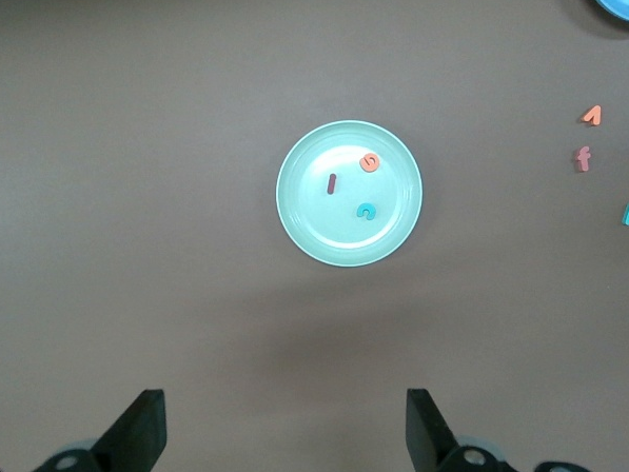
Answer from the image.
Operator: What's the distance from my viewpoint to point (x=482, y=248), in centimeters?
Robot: 58 cm
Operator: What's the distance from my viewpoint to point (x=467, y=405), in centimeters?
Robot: 61 cm
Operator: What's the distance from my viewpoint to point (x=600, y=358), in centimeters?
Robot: 60 cm
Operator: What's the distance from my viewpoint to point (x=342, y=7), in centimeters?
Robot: 55 cm
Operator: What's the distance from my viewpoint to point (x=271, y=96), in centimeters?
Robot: 56 cm
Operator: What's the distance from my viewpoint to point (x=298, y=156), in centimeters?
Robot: 56 cm
